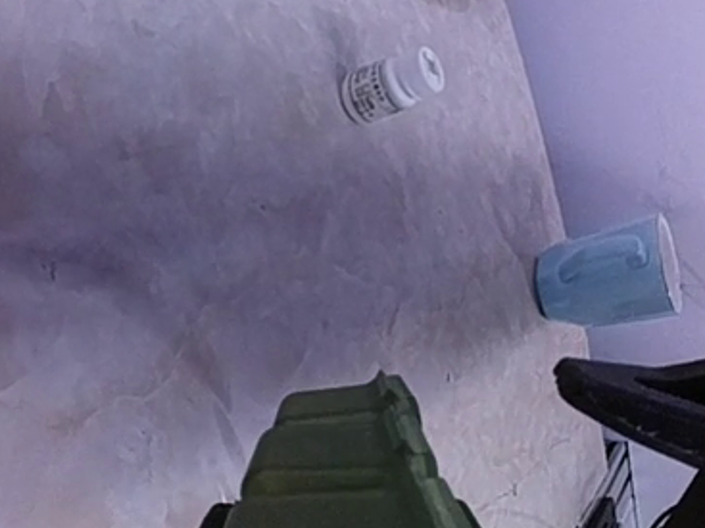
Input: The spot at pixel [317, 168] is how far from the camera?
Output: The spot at pixel [317, 168] sits about 0.328 m away.
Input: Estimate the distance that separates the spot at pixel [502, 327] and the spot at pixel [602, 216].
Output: I'd say 0.293 m.
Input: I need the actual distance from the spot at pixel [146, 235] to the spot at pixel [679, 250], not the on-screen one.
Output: Roughly 0.601 m in a straight line.
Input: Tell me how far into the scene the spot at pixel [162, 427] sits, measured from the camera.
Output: Maybe 0.226 m.
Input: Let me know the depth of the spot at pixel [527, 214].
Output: 0.567 m, roughly.
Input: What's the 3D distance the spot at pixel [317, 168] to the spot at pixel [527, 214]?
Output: My estimate is 0.291 m.
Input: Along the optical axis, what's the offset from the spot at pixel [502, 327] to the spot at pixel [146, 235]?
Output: Something like -0.247 m.
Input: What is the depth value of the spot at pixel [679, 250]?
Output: Approximately 0.665 m.
